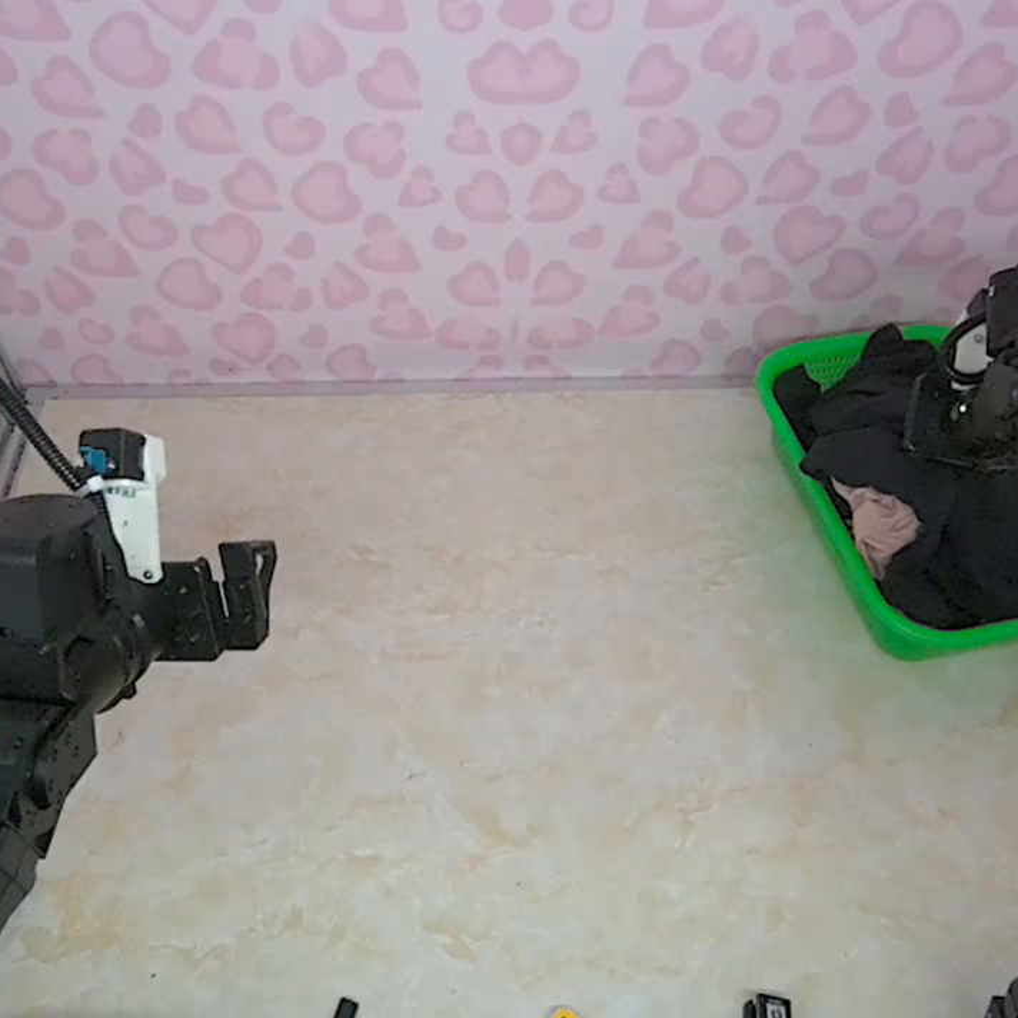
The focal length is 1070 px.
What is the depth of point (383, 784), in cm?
93.6
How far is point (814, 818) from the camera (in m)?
0.905
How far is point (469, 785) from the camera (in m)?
0.931
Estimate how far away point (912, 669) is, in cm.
99.0
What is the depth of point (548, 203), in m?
1.084
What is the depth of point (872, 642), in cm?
101.4
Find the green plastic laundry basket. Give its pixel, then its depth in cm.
(824, 361), 114.3 cm
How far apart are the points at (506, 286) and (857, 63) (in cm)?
40.2
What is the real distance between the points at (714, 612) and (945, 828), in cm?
27.0
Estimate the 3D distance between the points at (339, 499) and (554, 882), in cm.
45.4
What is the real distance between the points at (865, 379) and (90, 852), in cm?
85.7
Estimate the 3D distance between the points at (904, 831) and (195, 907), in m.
0.592
